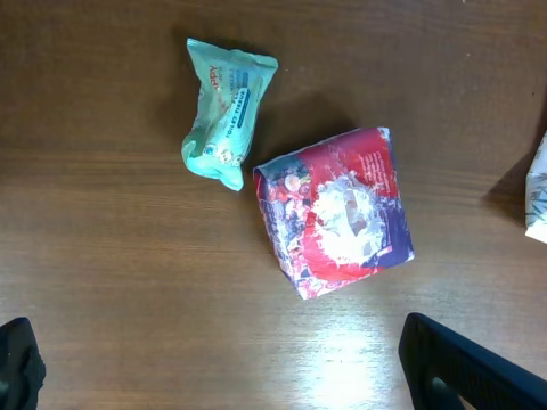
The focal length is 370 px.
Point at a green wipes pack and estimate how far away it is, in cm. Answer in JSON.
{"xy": [234, 72], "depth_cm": 31.3}
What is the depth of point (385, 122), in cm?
37.9
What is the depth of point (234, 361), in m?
0.405
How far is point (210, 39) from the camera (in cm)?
34.3
